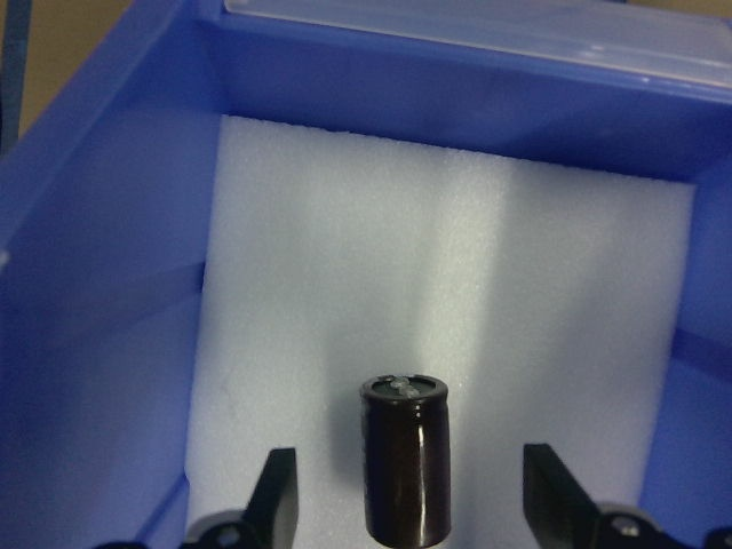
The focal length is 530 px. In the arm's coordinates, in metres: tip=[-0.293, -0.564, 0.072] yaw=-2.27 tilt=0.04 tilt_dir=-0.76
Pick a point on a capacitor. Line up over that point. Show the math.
Capacitor: pixel (405, 475)
Going straight down, the gripper lands at: (404, 445)
Offset right in the picture: about 0.000 m
Offset up in the picture: about -0.011 m
Picture right, in the arm's axes = (cos(yaw), sin(yaw)) = (cos(-2.27), sin(-2.27)) = (-0.644, -0.765)
Picture up, in the arm's axes = (-sin(yaw), cos(yaw)) = (0.765, -0.644)
Move = offset right * picture right + offset up * picture up = 0.000 * (-0.644, -0.765) + (-0.011) * (0.765, -0.644) = (-0.008, 0.007) m
New position = tip + move = (-0.293, -0.564) + (-0.008, 0.007) = (-0.301, -0.557) m
Length of the move = sqrt((-0.008)^2 + 0.007^2) = 0.011 m
Lined up to begin with (within 0.02 m)? 0.011 < 0.02, so yes
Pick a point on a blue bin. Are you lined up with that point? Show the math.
Blue bin: pixel (102, 286)
Going straight down, the gripper lands at: (404, 445)
Offset right in the picture: about -0.078 m
Offset up in the picture: about 0.059 m
Picture right, in the arm's axes = (cos(yaw), sin(yaw)) = (cos(-2.27), sin(-2.27)) = (-0.644, -0.765)
Picture up, in the arm's axes = (-sin(yaw), cos(yaw)) = (0.765, -0.644)
Move = offset right * picture right + offset up * picture up = -0.078 * (-0.644, -0.765) + 0.059 * (0.765, -0.644) = (0.095, 0.022) m
New position = tip + move = (-0.293, -0.564) + (0.095, 0.022) = (-0.198, -0.542) m
Length of the move = sqrt(0.095^2 + 0.022^2) = 0.098 m
Lined up (within 0.02 m)? 0.098 >= 0.02, so no
